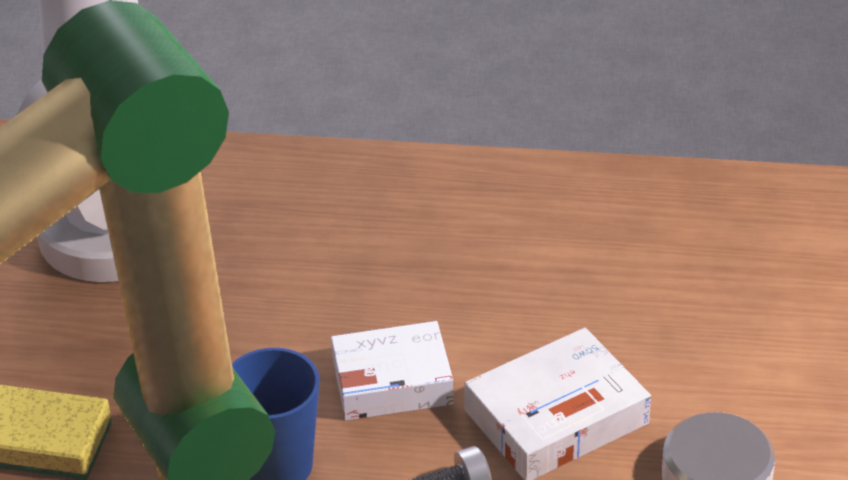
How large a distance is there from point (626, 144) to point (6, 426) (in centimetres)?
166.7

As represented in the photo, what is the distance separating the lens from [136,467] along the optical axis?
1.505 meters

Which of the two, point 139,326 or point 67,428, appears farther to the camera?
point 67,428

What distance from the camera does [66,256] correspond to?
5.420 ft

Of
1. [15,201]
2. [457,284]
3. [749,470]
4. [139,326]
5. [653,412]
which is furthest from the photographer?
[457,284]

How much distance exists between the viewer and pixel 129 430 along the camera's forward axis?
1.535 meters

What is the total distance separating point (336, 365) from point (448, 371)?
0.093 m

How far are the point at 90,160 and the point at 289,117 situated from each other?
2008mm

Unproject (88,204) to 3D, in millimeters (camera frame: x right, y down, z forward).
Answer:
(-283, -30, 1600)

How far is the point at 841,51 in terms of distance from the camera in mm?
3179

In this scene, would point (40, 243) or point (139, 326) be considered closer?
point (139, 326)

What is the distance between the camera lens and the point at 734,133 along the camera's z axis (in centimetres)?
302.3

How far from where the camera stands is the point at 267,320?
1626 millimetres

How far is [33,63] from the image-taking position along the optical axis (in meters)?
3.210

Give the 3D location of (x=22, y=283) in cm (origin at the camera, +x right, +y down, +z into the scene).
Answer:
(-35.3, 3.8, 166.9)

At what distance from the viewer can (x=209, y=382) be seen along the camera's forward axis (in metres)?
1.255

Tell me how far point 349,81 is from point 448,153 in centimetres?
138.2
